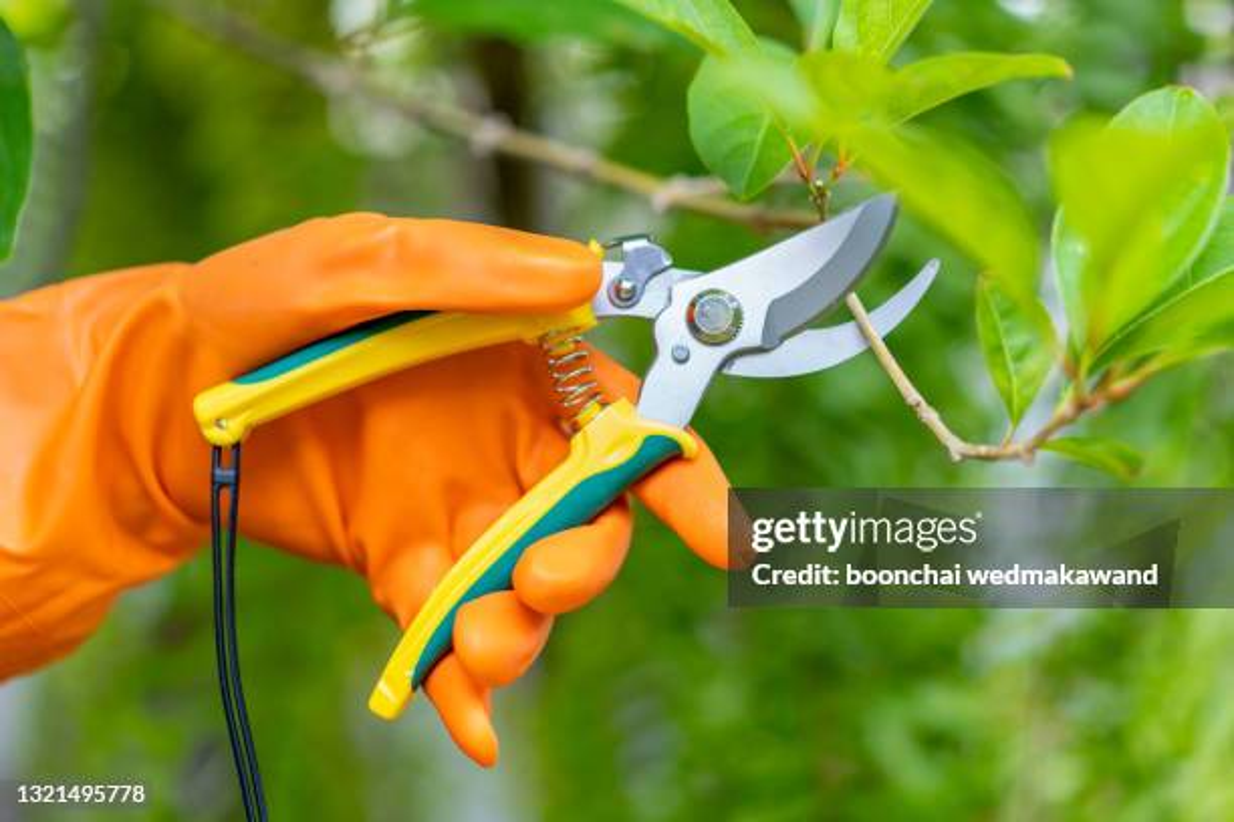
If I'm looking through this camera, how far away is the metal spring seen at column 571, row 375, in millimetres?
roughly 515 millimetres
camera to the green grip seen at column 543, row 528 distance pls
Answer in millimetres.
roughly 506 millimetres
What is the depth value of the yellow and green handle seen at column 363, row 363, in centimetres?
roughly 50.4 centimetres
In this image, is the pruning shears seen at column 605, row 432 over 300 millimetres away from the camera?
yes
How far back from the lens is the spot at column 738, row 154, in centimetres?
roughly 50.2 centimetres
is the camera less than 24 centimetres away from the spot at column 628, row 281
no
